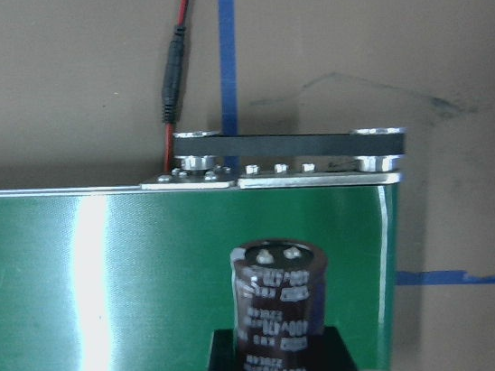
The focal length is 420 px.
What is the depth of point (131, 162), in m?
0.281
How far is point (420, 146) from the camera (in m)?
0.267
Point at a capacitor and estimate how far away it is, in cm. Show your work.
Position in the image: (278, 272)
Endpoints: (236, 327), (322, 327)
Apparent size = 322 − 236 = 86 px
Physical size ≈ 2.7 cm
Distance from the camera = focal length × physical size / apparent size = 420 × 2.7 / 86 = 13.2 cm
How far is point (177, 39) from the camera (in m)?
0.259
